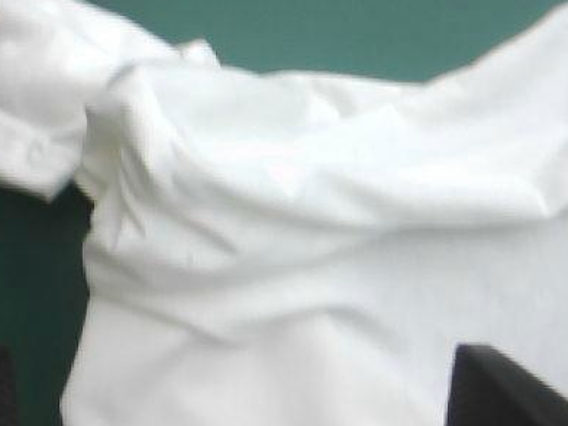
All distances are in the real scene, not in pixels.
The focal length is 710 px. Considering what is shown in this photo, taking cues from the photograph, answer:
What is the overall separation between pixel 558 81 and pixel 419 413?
169 millimetres

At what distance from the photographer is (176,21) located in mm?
339

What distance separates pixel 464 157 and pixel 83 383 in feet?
0.637

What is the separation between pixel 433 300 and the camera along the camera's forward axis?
0.328 meters

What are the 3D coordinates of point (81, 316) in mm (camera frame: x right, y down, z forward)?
(-87, 45, 305)

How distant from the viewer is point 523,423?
0.096m

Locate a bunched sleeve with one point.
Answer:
(21, 112)

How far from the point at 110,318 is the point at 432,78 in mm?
190

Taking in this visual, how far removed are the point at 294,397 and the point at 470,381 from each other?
0.200 m

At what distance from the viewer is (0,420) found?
10.9cm

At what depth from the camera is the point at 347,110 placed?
0.331m

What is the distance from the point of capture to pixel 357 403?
1.007 feet

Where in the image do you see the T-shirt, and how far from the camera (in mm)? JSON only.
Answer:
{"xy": [352, 271], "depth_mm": 321}

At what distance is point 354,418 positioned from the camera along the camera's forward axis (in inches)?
12.01

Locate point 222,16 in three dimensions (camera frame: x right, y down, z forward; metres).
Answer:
(-0.030, -0.095, 0.344)

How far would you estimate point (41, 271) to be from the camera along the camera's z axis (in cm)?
30.6
